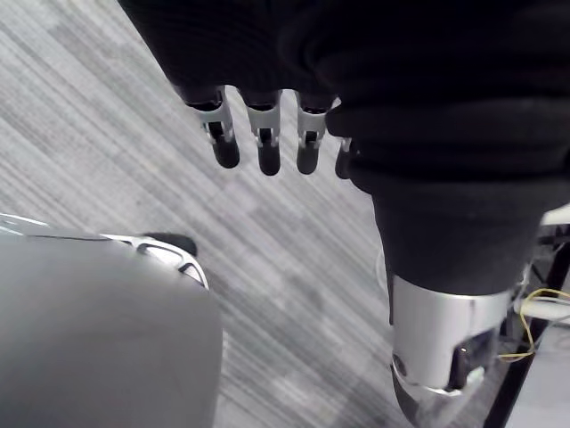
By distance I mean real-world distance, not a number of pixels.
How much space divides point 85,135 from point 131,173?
0.356ft

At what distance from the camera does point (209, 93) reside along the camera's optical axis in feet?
0.356

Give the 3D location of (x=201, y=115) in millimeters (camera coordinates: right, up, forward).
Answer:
(-45, 53, 132)

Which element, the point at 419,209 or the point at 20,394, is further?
the point at 20,394

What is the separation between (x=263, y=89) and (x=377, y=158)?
4.3 cm

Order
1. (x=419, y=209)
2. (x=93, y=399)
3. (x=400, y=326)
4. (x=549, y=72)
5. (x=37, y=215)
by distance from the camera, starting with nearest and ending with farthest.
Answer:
1. (x=549, y=72)
2. (x=419, y=209)
3. (x=400, y=326)
4. (x=93, y=399)
5. (x=37, y=215)

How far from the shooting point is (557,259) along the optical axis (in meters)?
1.010

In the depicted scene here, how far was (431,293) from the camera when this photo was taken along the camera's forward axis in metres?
0.087

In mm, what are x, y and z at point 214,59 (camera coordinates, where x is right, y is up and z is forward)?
(-21, 44, 72)

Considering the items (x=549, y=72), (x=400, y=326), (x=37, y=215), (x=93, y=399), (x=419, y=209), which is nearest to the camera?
(x=549, y=72)

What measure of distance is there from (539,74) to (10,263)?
0.287 metres

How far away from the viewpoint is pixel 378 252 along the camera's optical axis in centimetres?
75.2

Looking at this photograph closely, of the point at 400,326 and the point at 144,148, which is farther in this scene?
the point at 144,148

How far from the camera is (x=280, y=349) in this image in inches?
25.00

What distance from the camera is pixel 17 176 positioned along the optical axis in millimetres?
490

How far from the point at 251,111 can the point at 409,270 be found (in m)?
0.114

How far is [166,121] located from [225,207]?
0.224 meters

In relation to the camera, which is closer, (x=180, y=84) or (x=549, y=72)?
(x=549, y=72)

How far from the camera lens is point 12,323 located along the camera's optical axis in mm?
149

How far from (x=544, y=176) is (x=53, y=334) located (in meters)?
0.235

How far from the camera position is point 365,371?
705mm

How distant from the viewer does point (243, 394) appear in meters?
0.597

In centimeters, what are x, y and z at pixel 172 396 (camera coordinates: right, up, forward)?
(-8.5, -12.2, 19.0)
